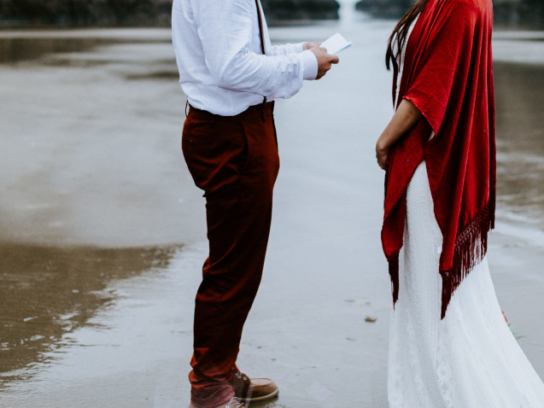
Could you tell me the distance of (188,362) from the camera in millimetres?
3395

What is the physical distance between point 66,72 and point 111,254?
10899mm

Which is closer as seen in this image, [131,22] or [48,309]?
[48,309]

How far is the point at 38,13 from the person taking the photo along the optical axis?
4478 centimetres

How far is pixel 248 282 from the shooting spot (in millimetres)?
2798

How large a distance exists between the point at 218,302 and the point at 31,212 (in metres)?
3.39

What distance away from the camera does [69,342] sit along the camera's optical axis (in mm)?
3573

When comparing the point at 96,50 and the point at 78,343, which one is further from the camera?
the point at 96,50

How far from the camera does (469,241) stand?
8.55 ft

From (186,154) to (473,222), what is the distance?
3.19 feet

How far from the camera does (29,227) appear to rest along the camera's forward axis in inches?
213

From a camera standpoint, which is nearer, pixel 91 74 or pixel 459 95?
pixel 459 95

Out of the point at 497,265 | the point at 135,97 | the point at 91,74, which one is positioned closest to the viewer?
the point at 497,265

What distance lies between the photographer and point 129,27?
4062cm

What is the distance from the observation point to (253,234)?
2735 millimetres

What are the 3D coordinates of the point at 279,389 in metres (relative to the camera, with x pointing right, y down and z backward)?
(0.03, 0.73, -3.17)

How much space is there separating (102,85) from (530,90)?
6828mm

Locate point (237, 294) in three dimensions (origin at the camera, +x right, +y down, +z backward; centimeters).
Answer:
(-12, 31, -279)

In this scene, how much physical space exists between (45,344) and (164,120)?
6.47 meters

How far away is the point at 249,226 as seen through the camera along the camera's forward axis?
271 centimetres

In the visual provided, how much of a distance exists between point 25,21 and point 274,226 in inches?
1652

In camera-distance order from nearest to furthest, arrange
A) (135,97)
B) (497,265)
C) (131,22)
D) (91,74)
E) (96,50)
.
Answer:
(497,265) → (135,97) → (91,74) → (96,50) → (131,22)

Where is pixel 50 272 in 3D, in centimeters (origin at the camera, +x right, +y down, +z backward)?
(-124, 39, -455)
